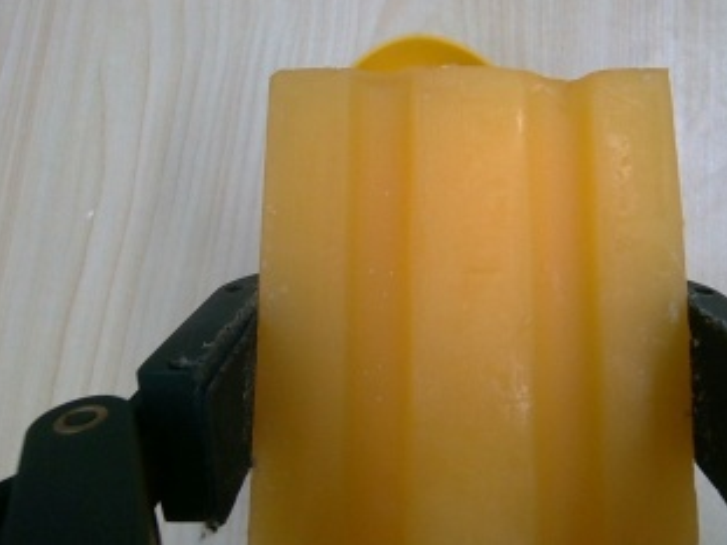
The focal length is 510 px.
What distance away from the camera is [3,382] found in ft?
0.703

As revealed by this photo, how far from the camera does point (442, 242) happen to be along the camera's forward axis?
0.076 metres

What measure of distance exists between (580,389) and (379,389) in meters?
0.030

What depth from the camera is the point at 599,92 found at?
7.7 centimetres

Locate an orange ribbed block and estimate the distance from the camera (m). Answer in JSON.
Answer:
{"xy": [471, 307], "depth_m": 0.074}

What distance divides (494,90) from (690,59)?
164mm

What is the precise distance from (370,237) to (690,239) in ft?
0.514

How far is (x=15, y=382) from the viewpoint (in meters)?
0.214

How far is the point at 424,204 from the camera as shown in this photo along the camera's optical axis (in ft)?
0.252

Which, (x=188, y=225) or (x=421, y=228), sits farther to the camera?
(x=188, y=225)

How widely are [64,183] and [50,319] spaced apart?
0.056 m

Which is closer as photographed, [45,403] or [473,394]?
[473,394]

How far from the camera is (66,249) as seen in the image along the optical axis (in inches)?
8.58

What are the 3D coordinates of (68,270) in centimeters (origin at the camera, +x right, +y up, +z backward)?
(-11.7, 0.1, -21.6)

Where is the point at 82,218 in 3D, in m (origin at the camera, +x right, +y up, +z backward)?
(-0.113, 0.022, -0.219)

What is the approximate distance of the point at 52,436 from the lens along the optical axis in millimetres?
65

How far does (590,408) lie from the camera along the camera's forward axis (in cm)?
7.3

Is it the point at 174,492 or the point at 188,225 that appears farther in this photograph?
the point at 188,225
